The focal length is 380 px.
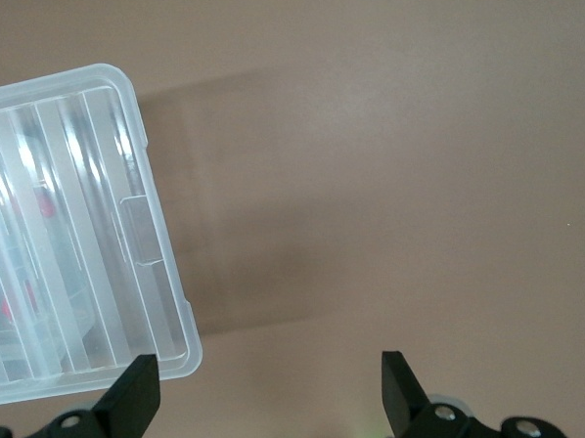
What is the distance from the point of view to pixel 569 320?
62.4 cm

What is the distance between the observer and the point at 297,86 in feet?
1.916

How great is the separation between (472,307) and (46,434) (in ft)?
2.143

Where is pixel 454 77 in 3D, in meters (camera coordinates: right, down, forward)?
(0.244, -0.213, 0.567)

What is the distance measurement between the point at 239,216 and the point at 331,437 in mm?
445

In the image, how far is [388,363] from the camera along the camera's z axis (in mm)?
138

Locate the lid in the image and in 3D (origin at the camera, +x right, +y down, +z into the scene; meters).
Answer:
[89, 239], at (-0.296, 0.029, 0.551)

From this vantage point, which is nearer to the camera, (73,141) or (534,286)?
(73,141)

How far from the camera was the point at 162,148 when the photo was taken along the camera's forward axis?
61.6 centimetres

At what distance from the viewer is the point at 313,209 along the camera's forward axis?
0.618 m

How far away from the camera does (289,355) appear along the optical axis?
0.669 metres

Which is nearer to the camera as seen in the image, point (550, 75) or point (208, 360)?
point (550, 75)

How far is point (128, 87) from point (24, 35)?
318 millimetres

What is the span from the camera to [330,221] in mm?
620

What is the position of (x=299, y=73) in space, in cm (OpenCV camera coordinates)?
(1.1, -22.3, 58.0)

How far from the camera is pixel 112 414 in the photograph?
0.373 feet

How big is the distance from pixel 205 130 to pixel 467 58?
0.414 m

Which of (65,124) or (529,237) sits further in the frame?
(529,237)
